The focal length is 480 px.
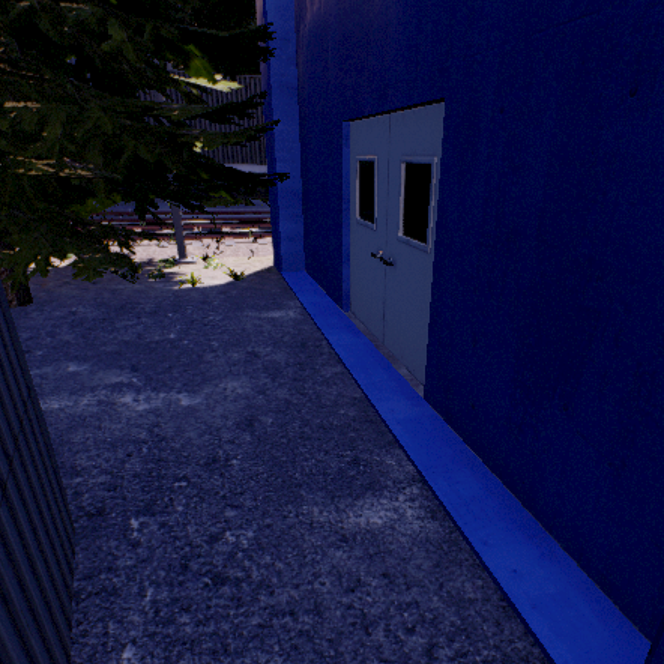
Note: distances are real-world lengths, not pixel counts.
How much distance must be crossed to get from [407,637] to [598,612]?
1.00 m

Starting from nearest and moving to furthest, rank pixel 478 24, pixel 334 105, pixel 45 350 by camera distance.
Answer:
pixel 478 24 < pixel 45 350 < pixel 334 105

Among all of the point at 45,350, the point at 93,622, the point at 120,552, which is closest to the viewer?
the point at 93,622

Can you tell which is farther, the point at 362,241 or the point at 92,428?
the point at 362,241

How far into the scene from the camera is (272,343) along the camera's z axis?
619cm

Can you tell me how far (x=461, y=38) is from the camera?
346 centimetres

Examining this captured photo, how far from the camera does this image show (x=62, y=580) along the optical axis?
239cm

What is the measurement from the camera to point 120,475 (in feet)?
11.7

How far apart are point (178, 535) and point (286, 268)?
746cm

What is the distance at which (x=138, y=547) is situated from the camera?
285cm

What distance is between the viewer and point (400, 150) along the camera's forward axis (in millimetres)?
4958

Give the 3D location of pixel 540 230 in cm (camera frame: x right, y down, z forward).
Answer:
(119, -56, 272)

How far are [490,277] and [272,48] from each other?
21.7 feet

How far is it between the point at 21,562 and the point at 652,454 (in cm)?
265

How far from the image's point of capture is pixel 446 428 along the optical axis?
13.1 feet

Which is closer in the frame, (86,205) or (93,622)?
(93,622)

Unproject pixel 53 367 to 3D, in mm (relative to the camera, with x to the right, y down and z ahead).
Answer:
(-3011, 428, 5536)

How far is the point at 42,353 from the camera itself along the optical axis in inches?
233

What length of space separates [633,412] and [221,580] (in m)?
2.31

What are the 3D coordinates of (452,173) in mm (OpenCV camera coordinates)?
(918, -1160, 3696)

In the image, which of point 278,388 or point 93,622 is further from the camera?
point 278,388

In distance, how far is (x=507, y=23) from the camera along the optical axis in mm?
2952

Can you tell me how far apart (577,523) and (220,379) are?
147 inches
